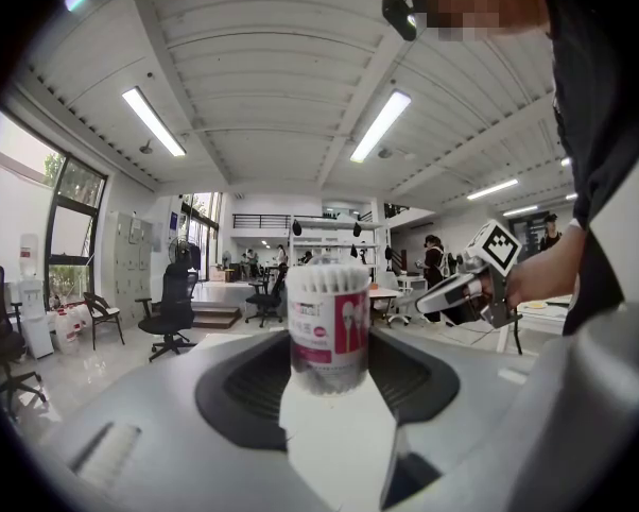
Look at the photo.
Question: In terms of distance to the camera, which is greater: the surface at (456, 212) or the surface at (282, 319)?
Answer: the surface at (456, 212)

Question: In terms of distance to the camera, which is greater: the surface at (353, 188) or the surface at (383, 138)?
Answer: the surface at (353, 188)

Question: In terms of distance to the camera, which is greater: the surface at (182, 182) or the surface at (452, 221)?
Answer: the surface at (452, 221)

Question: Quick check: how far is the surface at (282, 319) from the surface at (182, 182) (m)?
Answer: ~3.62 m

